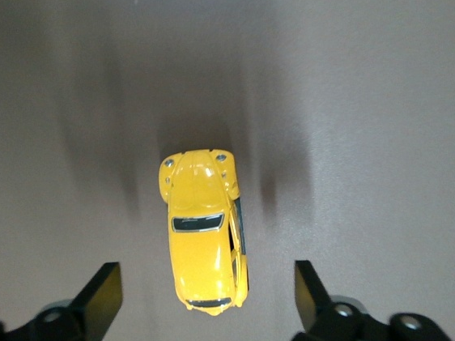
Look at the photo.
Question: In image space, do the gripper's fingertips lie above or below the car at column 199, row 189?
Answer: below

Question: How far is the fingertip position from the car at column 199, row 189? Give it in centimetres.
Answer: 4.1

